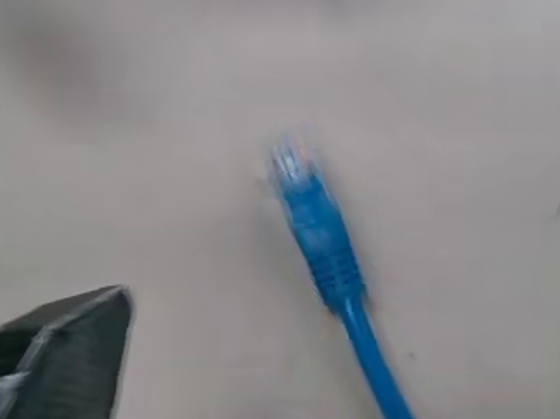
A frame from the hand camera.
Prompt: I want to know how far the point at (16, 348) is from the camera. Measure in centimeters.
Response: 7.3

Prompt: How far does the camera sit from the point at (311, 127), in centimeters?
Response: 17.1

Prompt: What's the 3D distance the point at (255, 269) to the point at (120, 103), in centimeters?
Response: 5.5

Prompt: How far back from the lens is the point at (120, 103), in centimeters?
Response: 17.1

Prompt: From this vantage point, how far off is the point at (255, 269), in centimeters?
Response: 15.2

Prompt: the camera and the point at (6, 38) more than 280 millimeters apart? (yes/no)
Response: No.

